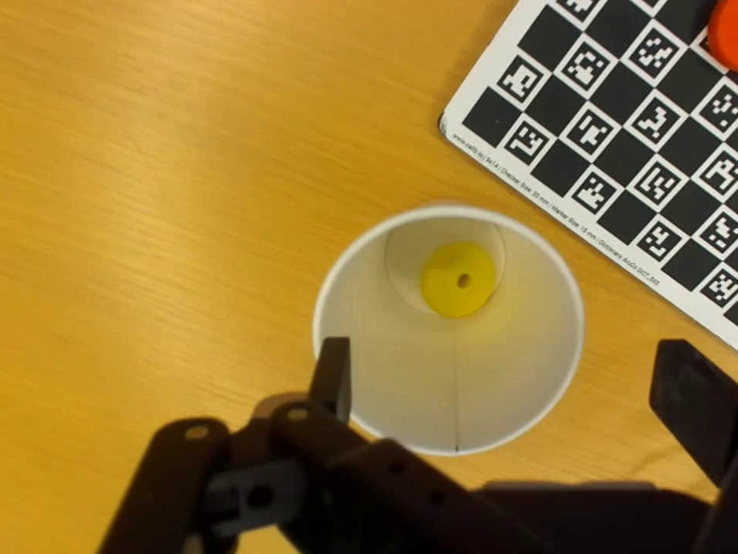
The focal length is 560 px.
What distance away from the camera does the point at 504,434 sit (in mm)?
192

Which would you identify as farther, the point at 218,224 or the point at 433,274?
the point at 218,224

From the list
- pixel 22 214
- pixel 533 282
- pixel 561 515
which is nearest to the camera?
pixel 561 515

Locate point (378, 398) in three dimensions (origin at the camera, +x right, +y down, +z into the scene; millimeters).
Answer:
(4, 45, 207)

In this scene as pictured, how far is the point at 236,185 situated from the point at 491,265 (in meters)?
0.135

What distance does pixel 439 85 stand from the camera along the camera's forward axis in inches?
10.41

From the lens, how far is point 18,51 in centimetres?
28.8

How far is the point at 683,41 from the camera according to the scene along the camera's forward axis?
9.22 inches

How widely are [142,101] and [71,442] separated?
0.691 ft

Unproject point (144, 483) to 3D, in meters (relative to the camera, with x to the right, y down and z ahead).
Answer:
(-0.037, 0.034, 0.095)

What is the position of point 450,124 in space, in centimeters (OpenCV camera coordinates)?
(3.8, -7.1, 26.2)

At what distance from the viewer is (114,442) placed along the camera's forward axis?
1.141 feet

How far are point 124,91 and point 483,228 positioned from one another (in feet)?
0.622

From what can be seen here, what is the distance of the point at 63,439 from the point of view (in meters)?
0.353

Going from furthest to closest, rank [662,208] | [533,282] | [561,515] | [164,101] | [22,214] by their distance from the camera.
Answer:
[22,214], [164,101], [662,208], [533,282], [561,515]

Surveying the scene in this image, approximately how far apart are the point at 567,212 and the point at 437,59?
9.5cm

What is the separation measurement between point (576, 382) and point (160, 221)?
23.7 centimetres

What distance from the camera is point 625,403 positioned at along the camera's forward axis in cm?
29.7

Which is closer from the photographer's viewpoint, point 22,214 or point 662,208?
point 662,208

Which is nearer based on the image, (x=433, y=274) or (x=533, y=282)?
(x=533, y=282)

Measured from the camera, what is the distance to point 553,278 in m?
0.193

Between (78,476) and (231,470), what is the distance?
307 millimetres

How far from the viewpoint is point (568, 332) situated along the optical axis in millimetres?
188
